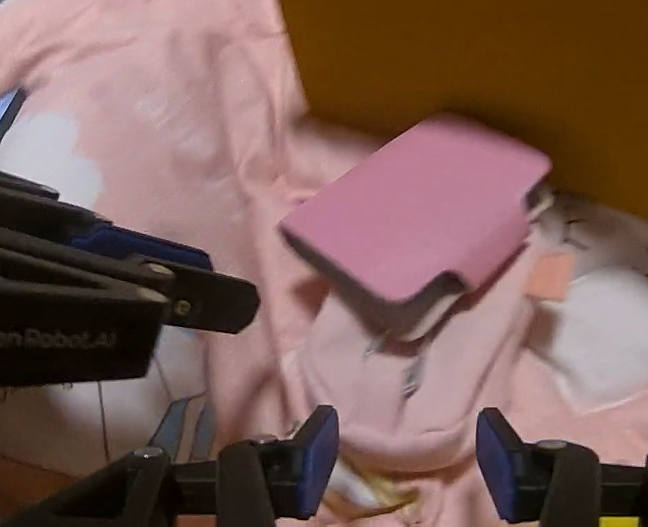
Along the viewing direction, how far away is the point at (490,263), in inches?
approx. 7.5in

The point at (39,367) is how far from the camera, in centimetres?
approx. 8.9cm

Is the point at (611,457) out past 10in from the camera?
no

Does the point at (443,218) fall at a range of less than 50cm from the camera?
yes

